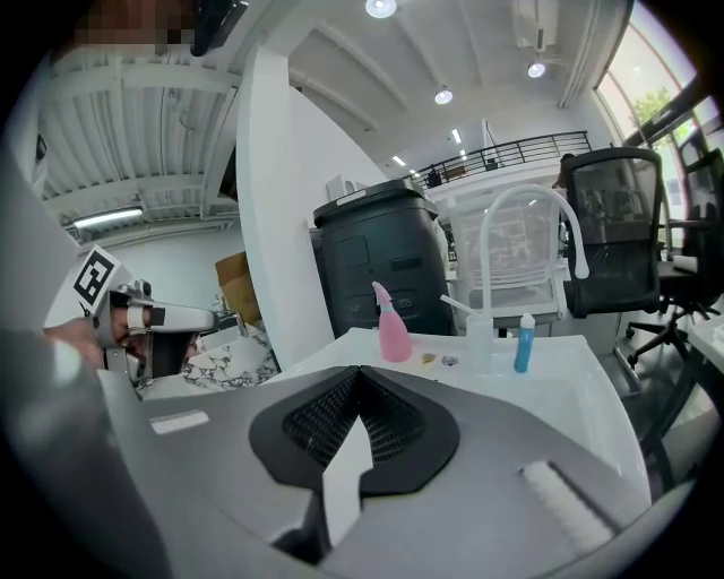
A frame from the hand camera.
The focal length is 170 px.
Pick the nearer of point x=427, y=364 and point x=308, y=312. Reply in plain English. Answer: Comparing point x=427, y=364 with point x=308, y=312, the nearer to the camera is point x=427, y=364.
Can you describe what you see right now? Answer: I see a white sink with a tall arched faucet, a pink spray bottle and a blue bottle on its rim, with a large black bin, office chairs and a railed upper level behind it, and a hand holding another gripper off to the left.
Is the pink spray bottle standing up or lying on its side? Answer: The pink spray bottle is standing upright.
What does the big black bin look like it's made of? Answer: It looks like it's made of hard plastic.
